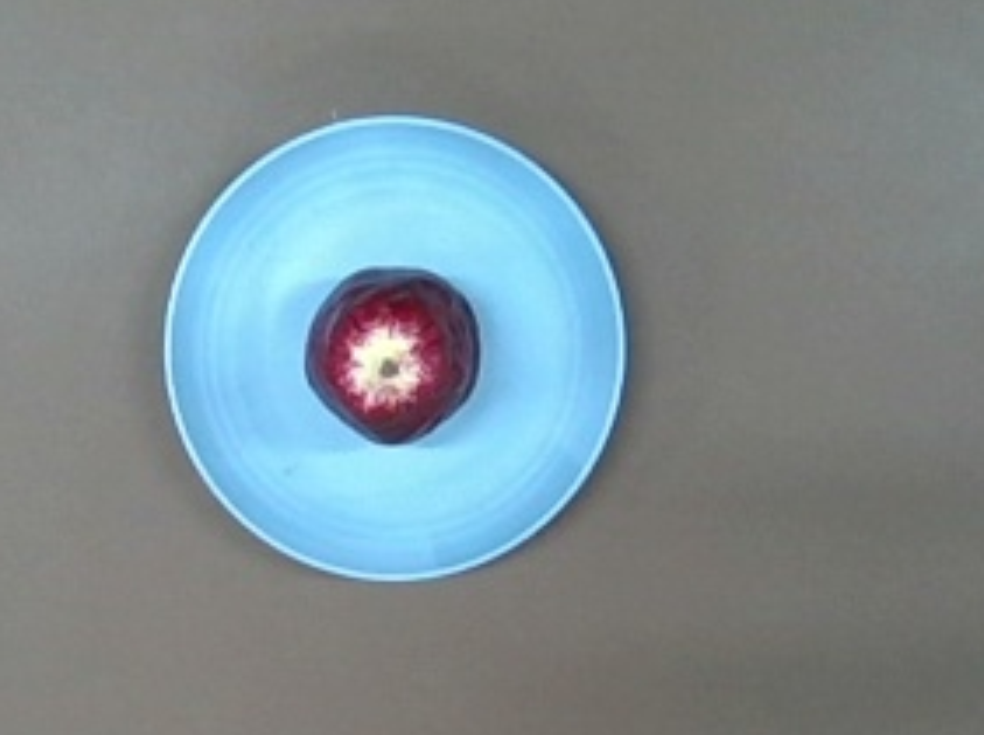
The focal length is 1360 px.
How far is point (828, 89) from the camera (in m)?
0.583
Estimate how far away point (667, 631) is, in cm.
63.1
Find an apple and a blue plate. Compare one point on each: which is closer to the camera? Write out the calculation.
Apple: pixel (397, 330), depth ~ 52.7 cm
Blue plate: pixel (435, 197), depth ~ 58.9 cm
Compare the depths: 52.7 < 58.9
Closer to the camera: apple
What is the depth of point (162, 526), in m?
0.633
